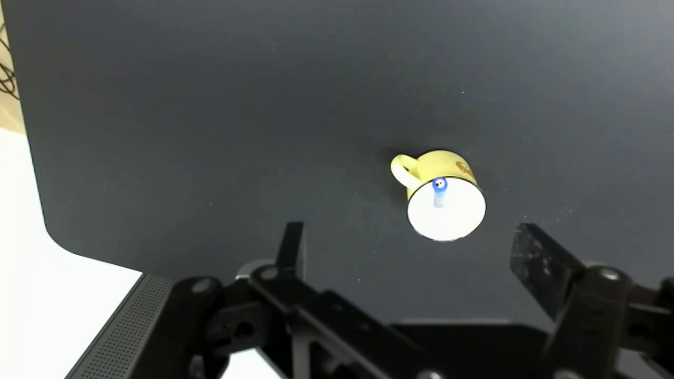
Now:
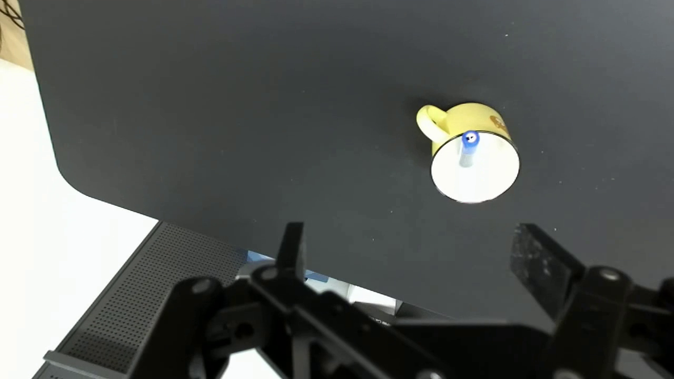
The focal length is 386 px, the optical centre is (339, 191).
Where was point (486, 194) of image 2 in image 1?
[458, 232]
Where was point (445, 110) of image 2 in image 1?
[416, 158]
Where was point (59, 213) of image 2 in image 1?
[34, 270]
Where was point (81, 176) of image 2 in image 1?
[67, 232]
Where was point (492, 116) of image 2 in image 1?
[457, 161]
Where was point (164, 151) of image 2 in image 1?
[152, 205]
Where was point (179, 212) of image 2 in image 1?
[166, 264]
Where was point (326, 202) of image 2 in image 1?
[310, 247]
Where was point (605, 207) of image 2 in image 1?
[565, 238]
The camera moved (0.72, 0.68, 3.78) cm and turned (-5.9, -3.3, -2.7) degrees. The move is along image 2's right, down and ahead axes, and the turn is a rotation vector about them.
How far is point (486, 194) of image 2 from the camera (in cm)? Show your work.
Match in image 1: (458, 232)
Lens distortion: small
With the camera's turn undone = (458, 232) rotated by (5.9, 3.3, 2.7) degrees = (481, 199)
Shift in x = 481 − 486 = -5 px, too small to triangulate
Estimated depth ≈ 43.8 cm
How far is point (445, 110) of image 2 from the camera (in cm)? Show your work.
Match in image 1: (416, 158)
Lens distortion: small
With the camera's turn undone = (416, 158) rotated by (5.9, 3.3, 2.7) degrees = (443, 121)
Shift in y = 121 − 110 = 11 px
Pixels from centre = 121 − 191 = -70 px
Depth = (focal length × move down − pixels from centre × move ahead) ÷ shift = (386 × 0.68 − (-70) × 3.78) ÷ 11 = (262.48 − (-264.6)) ÷ 11 = 527.08 ÷ 11 = 47.9 cm
